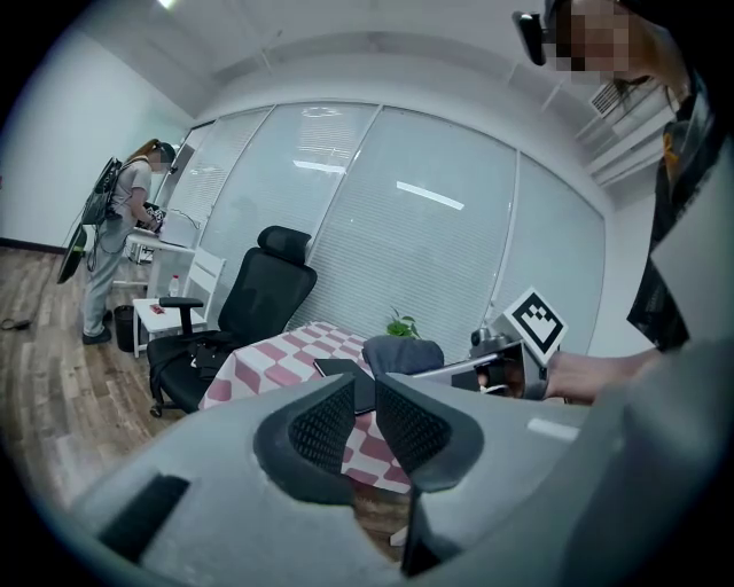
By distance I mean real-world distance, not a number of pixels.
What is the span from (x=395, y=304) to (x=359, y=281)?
23.7 cm

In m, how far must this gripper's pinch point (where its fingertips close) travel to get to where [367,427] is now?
0.321

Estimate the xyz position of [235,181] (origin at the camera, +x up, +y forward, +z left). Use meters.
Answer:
(0.935, 1.121, 1.123)

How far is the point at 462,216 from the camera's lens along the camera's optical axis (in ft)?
2.974

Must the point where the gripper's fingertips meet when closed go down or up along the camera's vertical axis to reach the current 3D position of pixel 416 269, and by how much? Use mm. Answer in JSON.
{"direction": "up", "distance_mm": 170}

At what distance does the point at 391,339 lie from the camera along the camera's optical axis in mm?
199

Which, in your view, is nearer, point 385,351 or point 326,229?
point 385,351

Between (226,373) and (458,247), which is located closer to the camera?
(226,373)

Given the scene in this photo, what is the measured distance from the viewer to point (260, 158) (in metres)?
1.097

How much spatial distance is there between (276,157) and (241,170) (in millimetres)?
378

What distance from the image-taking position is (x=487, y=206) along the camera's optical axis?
0.886 m

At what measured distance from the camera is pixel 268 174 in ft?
3.534

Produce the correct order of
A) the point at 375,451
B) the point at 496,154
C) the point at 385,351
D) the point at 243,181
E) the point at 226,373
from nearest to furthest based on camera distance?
the point at 385,351, the point at 375,451, the point at 226,373, the point at 496,154, the point at 243,181

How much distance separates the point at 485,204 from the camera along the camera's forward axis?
0.888m

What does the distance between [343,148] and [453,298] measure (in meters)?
1.233

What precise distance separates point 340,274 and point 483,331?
86.4 centimetres

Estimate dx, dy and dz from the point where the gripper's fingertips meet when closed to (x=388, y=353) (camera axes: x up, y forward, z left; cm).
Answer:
(-1.7, 7.7, -1.6)

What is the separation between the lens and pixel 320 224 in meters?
0.994

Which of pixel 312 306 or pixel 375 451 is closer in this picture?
pixel 375 451

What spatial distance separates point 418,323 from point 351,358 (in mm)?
464

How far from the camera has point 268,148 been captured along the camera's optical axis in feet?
3.586

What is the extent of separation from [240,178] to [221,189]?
22.6 centimetres

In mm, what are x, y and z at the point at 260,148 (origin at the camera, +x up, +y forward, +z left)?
(1238, 1105, 921)

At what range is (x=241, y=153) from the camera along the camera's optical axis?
112.8 cm

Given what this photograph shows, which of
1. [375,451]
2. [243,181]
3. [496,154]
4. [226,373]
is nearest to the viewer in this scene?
[375,451]

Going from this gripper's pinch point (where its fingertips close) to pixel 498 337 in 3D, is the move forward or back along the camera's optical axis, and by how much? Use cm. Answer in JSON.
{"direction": "forward", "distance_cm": 4.8}

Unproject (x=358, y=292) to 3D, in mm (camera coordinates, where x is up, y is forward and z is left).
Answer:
(-12, 972, 50)
